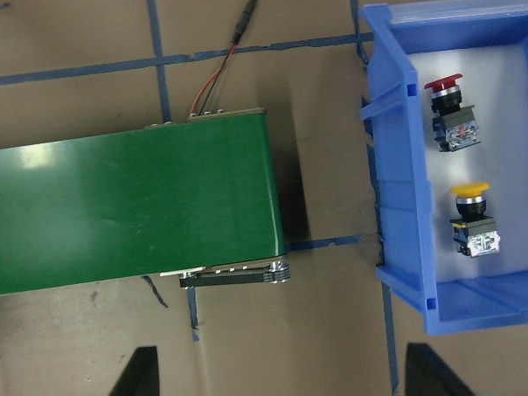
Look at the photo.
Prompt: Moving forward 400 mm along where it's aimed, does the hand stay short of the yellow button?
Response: No.

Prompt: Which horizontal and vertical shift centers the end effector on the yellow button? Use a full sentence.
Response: Aligning the claw with the yellow button in the end effector's frame takes 223 mm to the right and 45 mm up.

